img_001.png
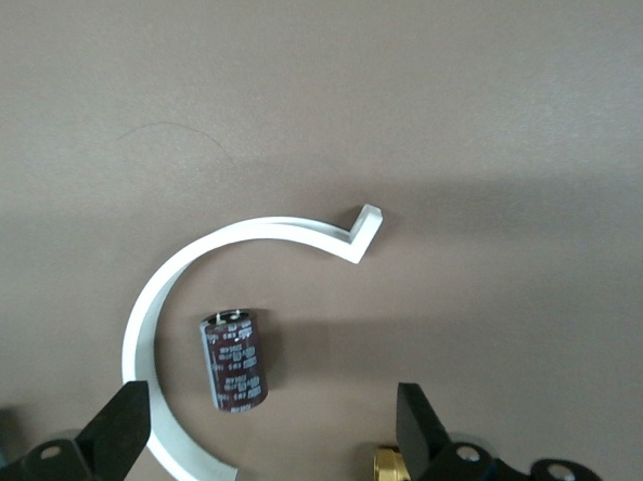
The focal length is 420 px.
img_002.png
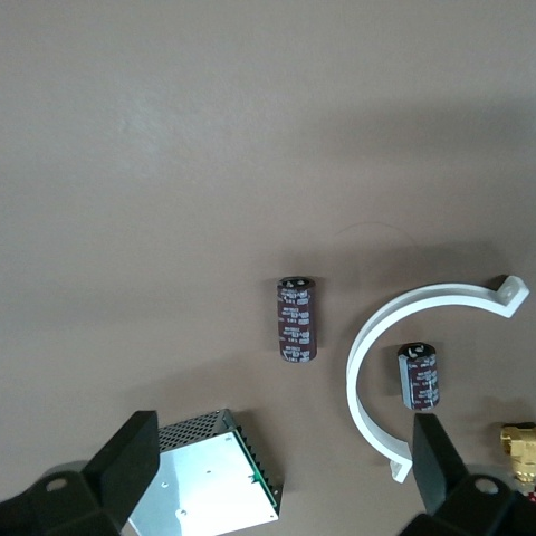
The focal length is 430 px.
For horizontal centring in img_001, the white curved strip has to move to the right.
